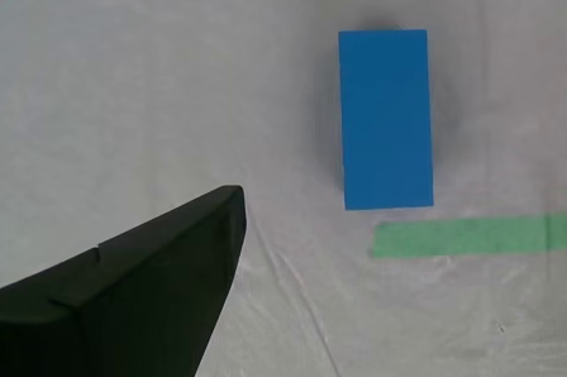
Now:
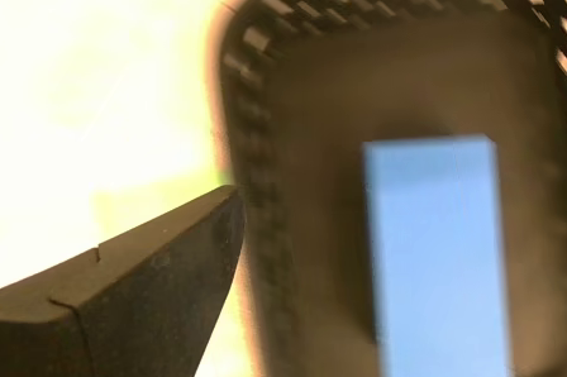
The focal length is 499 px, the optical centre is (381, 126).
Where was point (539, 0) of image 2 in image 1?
out of view
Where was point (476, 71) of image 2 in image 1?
out of view
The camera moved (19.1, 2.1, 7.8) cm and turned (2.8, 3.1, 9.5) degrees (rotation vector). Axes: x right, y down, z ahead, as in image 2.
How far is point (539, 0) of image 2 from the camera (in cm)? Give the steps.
Same point in image 1: out of view, so can't triangulate
Depth ~ 19.3 cm
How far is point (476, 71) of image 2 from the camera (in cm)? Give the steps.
Same point in image 1: out of view, so can't triangulate
Depth ~ 20.8 cm
